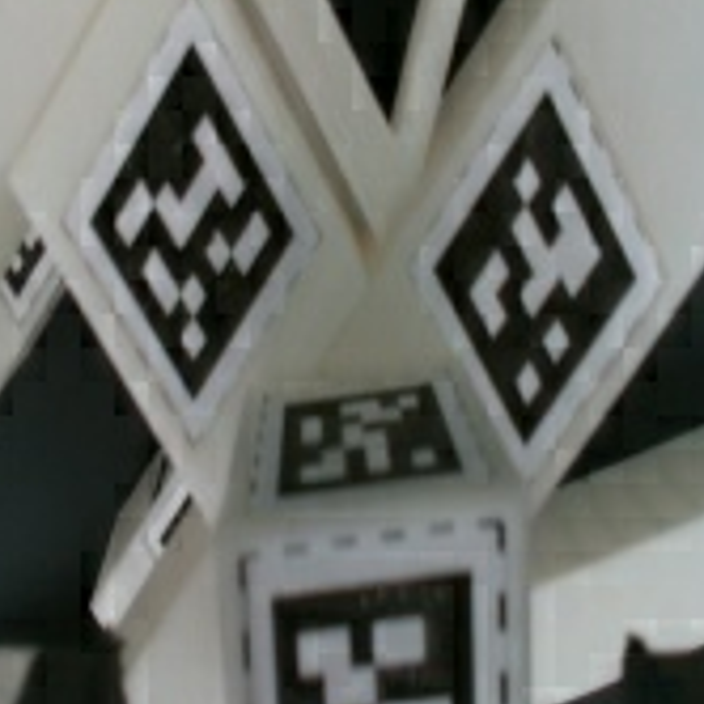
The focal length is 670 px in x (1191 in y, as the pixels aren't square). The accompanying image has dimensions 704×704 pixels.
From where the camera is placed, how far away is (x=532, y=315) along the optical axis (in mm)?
94

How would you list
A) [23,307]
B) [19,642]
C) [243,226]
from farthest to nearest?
[19,642] → [23,307] → [243,226]

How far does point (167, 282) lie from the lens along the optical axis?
0.092 m

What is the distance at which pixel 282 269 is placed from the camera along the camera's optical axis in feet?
0.302

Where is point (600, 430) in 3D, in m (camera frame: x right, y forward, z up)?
(0.072, 0.200, -0.013)

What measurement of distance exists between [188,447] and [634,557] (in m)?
0.126

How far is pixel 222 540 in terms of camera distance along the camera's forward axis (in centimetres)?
6.5

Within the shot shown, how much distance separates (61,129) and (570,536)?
146 mm

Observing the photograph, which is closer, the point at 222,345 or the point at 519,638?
the point at 519,638

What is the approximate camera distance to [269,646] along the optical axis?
0.218 ft

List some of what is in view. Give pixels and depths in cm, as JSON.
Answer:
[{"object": "X-braced panel", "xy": [362, 192], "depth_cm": 9.3}, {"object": "tagged white bar", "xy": [379, 680], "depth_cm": 6.7}]

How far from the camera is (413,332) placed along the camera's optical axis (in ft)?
0.309

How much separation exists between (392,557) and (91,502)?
0.159 meters

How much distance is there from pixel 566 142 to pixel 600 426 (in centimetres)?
12.0

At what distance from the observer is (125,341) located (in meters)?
0.093

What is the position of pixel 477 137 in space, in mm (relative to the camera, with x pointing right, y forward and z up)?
(17, 91, 16)

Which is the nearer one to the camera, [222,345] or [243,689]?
[243,689]

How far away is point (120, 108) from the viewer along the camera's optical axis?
0.088 metres
